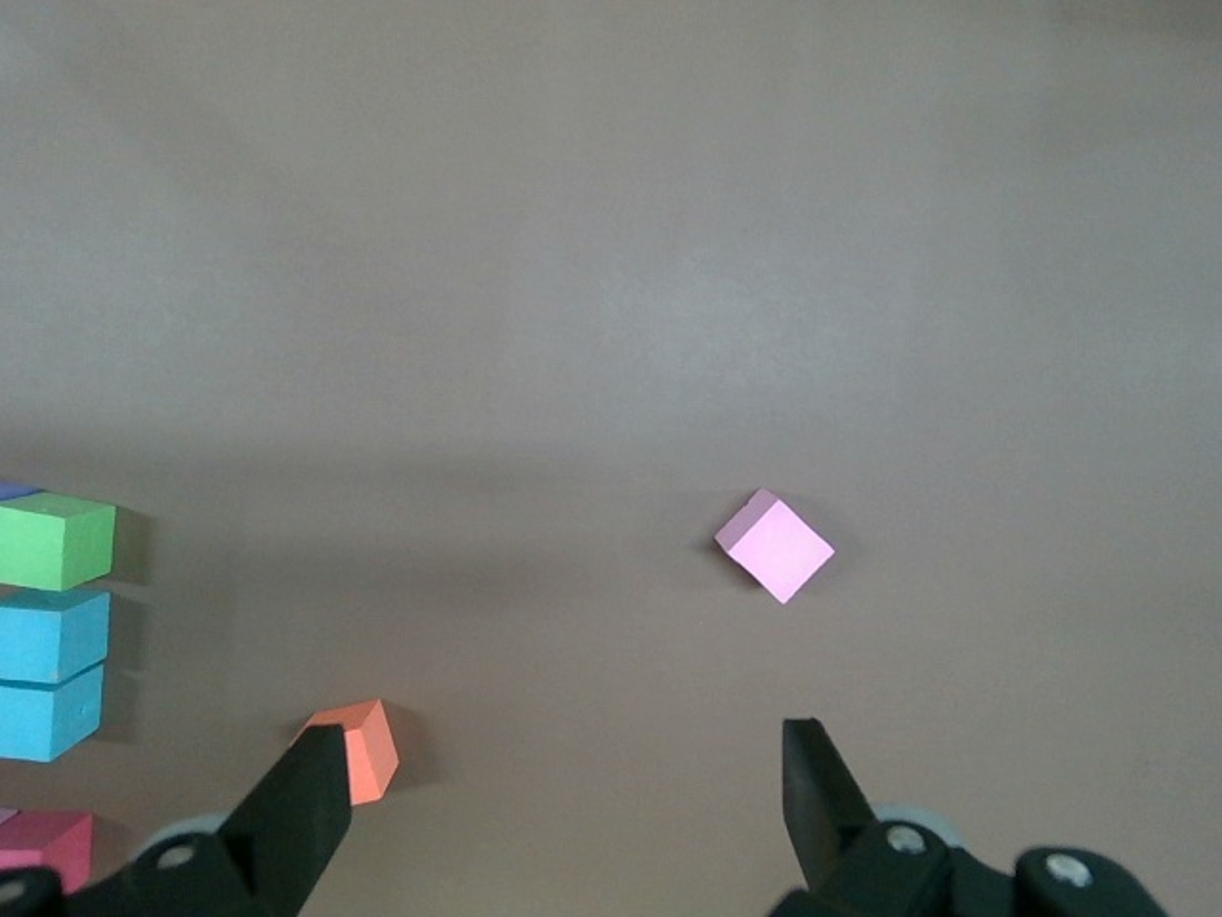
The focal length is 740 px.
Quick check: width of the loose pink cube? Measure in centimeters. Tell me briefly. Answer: The true width of the loose pink cube is 8.0 centimetres.
